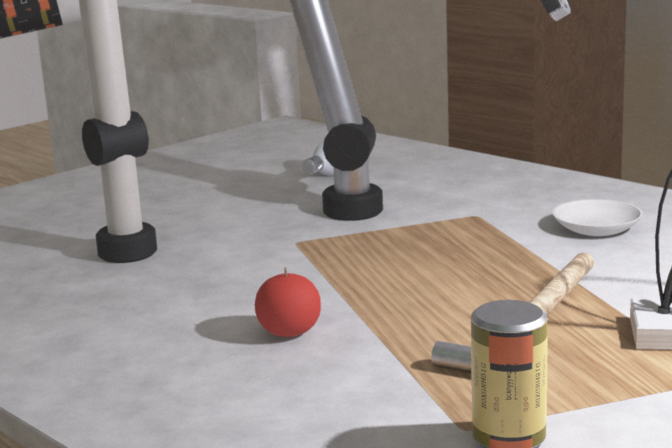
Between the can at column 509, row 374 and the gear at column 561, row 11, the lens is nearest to the can.
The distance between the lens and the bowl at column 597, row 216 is one hundred sixty-one centimetres.
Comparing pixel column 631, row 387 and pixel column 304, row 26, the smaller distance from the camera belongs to pixel column 631, row 387.
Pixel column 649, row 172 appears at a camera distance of three hundred seventy-five centimetres.
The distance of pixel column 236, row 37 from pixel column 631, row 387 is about one hundred forty-five centimetres.
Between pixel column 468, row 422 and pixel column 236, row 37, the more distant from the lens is pixel column 236, row 37.
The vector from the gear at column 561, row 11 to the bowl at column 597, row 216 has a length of twenty-nine centimetres.
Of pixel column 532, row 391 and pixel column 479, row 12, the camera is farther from pixel column 479, row 12.
